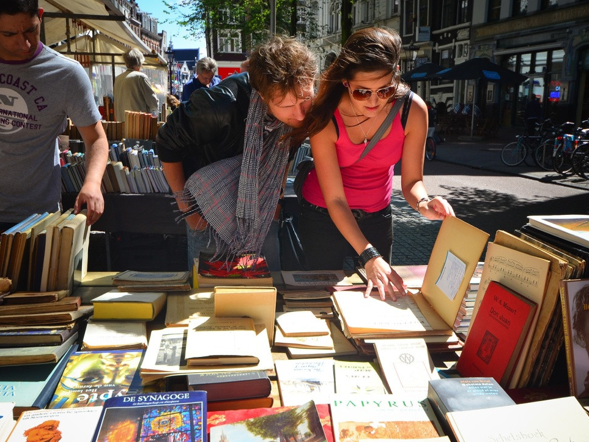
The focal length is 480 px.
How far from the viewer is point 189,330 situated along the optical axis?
4.57 ft

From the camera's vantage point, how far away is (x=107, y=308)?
1541mm

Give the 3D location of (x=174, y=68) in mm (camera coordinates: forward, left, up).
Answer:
(39918, 10018, 12741)

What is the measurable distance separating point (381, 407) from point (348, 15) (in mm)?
12882

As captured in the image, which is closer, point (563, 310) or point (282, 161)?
point (563, 310)

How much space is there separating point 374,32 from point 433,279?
2.86 feet

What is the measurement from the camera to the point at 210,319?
4.85ft

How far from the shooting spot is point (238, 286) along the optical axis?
63.3 inches

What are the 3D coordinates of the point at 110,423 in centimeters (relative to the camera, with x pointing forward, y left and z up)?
(101, 39, -43)

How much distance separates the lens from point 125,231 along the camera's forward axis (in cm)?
383

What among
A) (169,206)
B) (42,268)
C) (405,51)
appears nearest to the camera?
(42,268)

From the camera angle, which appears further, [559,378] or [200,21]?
[200,21]

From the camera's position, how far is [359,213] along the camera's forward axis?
208cm

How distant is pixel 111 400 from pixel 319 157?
3.67ft

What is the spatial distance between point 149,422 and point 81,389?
0.30 metres

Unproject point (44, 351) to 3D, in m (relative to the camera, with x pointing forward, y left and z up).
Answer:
(1.31, 0.68, -0.36)

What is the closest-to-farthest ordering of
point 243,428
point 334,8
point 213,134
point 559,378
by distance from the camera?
1. point 243,428
2. point 559,378
3. point 213,134
4. point 334,8

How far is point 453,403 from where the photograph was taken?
110 cm

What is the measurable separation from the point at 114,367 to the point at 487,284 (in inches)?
43.0

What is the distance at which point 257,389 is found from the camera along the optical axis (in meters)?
1.20

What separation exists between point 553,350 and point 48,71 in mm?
2085

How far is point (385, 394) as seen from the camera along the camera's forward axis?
1256mm
